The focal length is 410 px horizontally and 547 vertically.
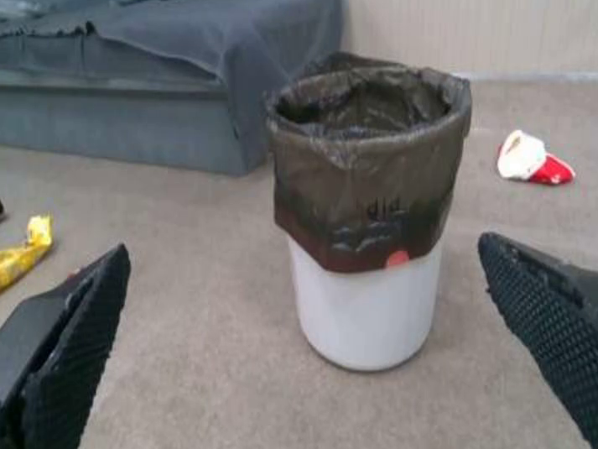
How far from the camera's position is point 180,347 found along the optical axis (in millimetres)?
612

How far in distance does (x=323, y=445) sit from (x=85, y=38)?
3.355ft

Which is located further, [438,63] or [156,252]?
[438,63]

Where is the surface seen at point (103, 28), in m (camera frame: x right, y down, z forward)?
(-0.513, -0.385, 1.051)

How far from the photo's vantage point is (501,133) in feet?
3.772

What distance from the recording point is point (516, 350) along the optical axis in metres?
0.563

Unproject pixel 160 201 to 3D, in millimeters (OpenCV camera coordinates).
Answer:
(-346, -42, 1009)

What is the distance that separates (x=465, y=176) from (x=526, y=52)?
720mm

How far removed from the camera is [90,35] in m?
1.067

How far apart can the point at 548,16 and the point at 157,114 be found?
1263 mm

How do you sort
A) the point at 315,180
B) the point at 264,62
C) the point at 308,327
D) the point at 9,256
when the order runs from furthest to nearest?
the point at 264,62 → the point at 9,256 → the point at 308,327 → the point at 315,180

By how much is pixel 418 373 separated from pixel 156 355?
0.369 metres

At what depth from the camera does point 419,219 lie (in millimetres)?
481

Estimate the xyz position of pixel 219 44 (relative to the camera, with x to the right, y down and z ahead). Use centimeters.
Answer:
(-17.6, -29.5, 90.2)

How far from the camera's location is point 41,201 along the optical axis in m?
1.081

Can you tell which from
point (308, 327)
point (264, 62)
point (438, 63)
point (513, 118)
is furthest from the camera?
point (438, 63)

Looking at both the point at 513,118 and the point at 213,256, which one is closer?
the point at 213,256

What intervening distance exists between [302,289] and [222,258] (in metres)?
0.272

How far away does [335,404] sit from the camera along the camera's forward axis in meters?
0.512

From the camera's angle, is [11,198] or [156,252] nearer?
[156,252]

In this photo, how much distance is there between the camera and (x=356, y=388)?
52.8cm

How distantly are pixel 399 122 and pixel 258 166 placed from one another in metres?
0.557

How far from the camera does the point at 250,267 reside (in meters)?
0.763
